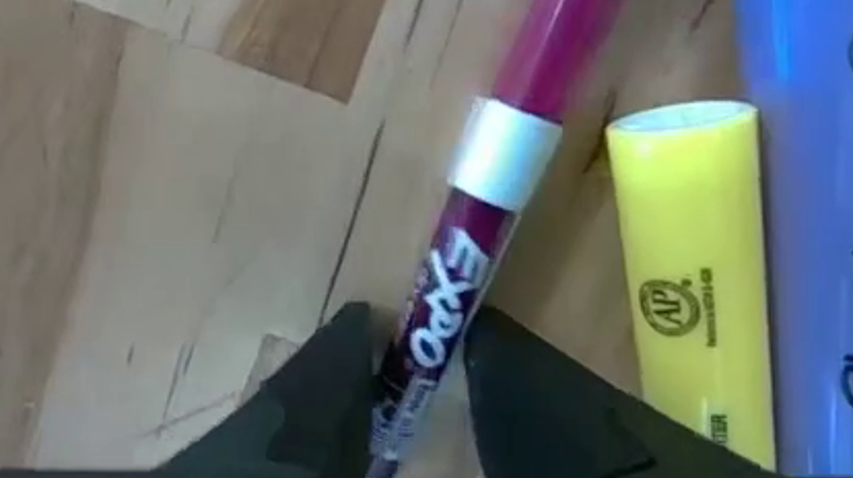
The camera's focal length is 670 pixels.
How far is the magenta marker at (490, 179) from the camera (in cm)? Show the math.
True span ~ 1.0 cm
Edge pixels: (455, 163), (528, 196)
Span in the image = sqrt((528 - 455)**2 + (196 - 163)**2) = 80 px
Depth = focal length * true span / span in the image = 670 * 1.0 / 80 = 8.4 cm
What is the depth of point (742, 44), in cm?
8.0
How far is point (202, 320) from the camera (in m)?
0.104
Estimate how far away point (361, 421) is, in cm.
7.6
